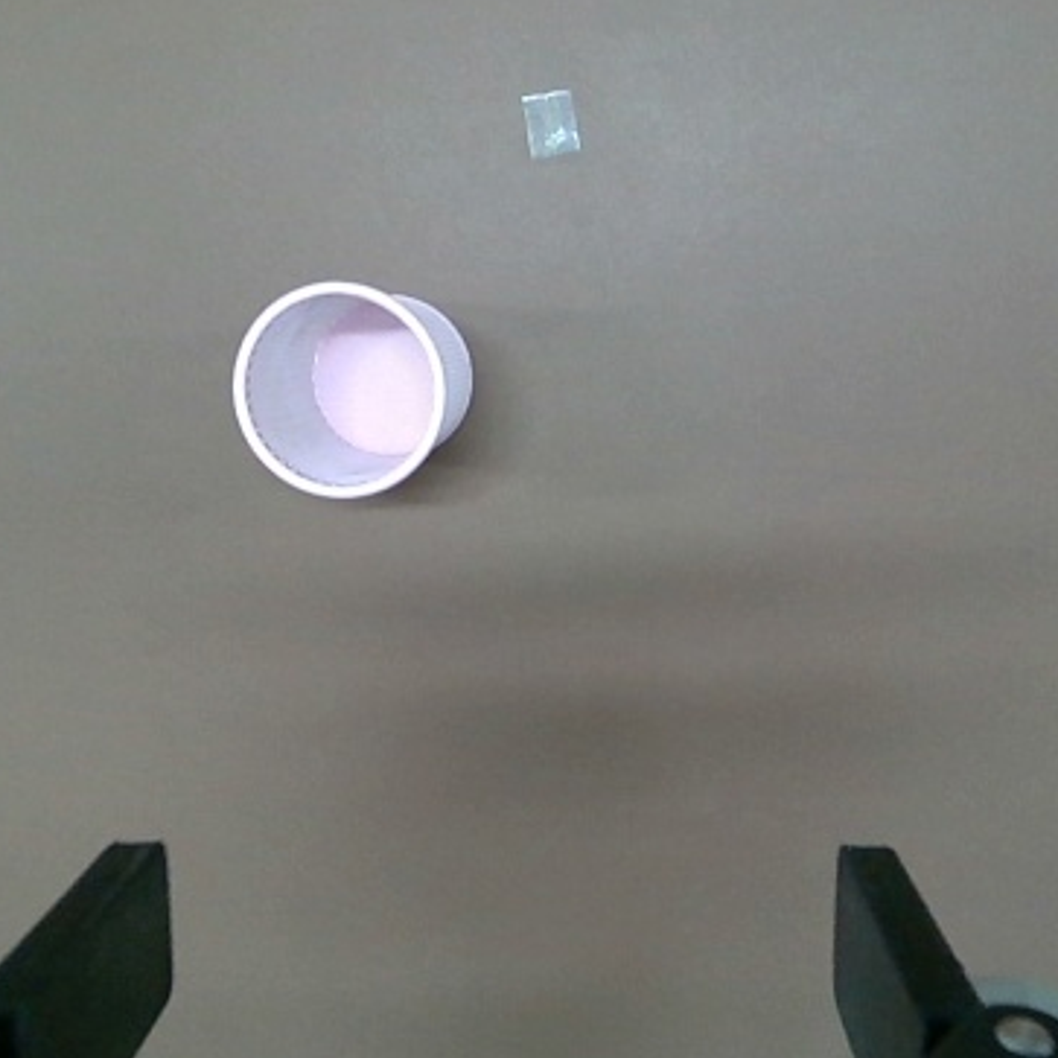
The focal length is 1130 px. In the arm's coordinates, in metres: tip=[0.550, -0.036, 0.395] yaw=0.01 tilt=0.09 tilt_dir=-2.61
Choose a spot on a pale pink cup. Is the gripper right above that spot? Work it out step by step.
Pale pink cup: at (345, 389)
Where the gripper would land: (620, 461)
Gap right in the picture ≈ -0.131 m
Gap up in the picture ≈ 0.039 m
Picture right, in the arm's axes = (cos(yaw), sin(yaw)) = (cos(0.01), sin(0.01)) = (1.000, 0.010)
Picture up, in the arm's axes = (-sin(yaw), cos(yaw)) = (-0.010, 1.000)
Move = gap right * picture right + gap up * picture up = -0.131 * (1.000, 0.010) + 0.039 * (-0.010, 1.000) = (-0.131, 0.038) m
Goal = tip + move = (0.550, -0.036) + (-0.131, 0.038) = (0.419, 0.002) m
Length of the move = sqrt((-0.131)^2 + 0.038^2) = 0.136 m
Lined up (within 0.02 m)? 0.136 >= 0.02, so no
